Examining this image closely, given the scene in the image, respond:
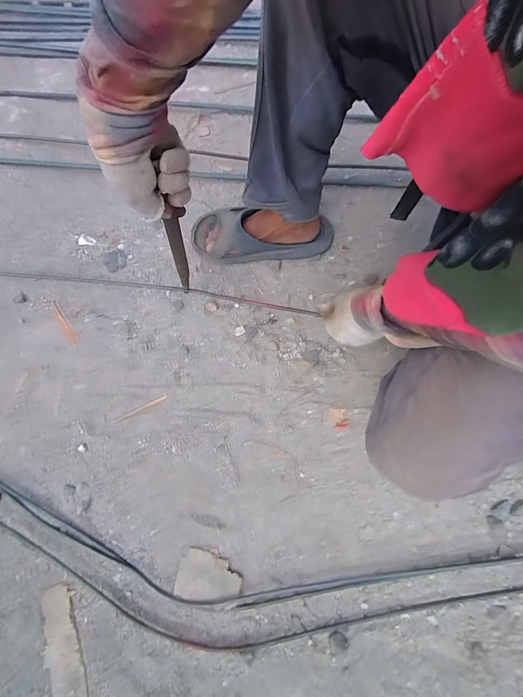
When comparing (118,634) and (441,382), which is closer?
(441,382)

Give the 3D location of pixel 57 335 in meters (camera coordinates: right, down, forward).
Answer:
(-0.375, -0.025, 0.635)

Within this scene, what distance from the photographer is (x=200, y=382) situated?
625mm

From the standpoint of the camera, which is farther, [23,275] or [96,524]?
[23,275]

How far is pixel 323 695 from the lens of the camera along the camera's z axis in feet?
1.675

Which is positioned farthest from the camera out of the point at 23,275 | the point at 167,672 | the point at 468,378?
the point at 23,275

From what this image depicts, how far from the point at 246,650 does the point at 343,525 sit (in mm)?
233

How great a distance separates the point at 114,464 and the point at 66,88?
2.541 feet

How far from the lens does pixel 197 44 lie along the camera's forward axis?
0.845 ft

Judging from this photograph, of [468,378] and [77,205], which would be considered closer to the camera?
[468,378]

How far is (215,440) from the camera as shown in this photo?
0.602 m

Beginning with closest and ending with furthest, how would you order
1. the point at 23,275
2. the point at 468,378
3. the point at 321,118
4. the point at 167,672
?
the point at 468,378 < the point at 321,118 < the point at 167,672 < the point at 23,275

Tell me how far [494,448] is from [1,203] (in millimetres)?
899

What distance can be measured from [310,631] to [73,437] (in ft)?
1.604

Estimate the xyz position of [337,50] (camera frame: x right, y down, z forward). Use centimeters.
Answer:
(7.7, -30.3, 35.6)

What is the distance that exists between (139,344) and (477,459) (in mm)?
535

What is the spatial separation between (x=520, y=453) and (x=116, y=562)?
0.586 meters

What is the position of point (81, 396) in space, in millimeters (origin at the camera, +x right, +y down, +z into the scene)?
(-320, 84, 613)

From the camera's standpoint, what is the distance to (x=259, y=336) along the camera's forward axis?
2.088 feet

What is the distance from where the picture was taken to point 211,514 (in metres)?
0.576

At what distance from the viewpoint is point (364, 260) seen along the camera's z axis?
652 mm

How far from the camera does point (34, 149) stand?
69.9cm

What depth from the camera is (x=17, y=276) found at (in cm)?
65.0
